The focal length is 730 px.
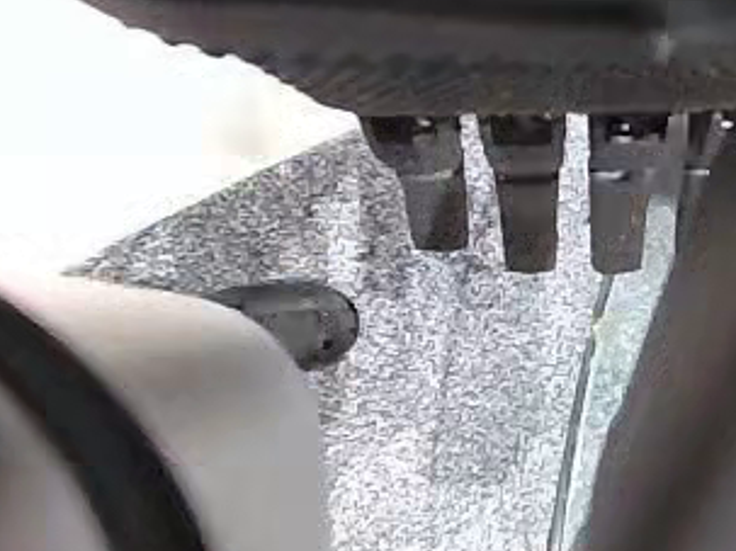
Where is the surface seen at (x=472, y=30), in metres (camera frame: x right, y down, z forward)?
(0.009, -0.021, 0.063)

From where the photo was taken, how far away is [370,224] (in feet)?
2.180

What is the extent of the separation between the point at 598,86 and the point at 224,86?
24.35 inches

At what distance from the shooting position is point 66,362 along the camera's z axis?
0.159 metres

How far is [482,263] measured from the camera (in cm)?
66.9

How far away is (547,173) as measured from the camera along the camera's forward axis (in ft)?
0.472

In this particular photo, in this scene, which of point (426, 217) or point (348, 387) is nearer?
point (426, 217)

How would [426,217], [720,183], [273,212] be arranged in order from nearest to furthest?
[720,183] < [426,217] < [273,212]

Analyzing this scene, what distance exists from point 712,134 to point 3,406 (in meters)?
0.140

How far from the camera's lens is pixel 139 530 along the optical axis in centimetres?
15.2

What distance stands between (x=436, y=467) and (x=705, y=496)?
62.0 centimetres

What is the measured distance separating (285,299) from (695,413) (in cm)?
55.6

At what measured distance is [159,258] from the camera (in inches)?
25.58

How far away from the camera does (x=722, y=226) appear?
0.205 feet

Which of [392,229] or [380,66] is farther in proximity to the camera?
[392,229]

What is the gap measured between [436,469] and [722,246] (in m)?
0.627

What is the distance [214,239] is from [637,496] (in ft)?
1.977

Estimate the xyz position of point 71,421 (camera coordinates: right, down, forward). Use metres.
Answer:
(-0.054, 0.028, 0.155)

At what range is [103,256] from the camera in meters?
0.648

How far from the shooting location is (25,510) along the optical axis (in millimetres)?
142

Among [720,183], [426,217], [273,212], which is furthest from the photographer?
[273,212]

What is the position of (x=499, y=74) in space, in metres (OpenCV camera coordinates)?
(0.013, -0.020, 0.072)

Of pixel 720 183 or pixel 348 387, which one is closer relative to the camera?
pixel 720 183
